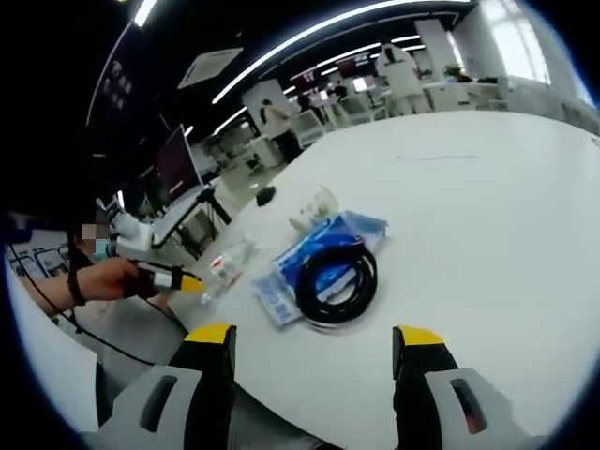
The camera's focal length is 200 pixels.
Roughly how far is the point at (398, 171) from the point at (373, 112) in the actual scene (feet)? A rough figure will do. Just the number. 8
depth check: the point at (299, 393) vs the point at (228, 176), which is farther point at (228, 176)
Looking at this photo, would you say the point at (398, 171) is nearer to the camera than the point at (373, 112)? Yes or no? Yes
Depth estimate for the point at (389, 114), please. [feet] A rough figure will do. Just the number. 8
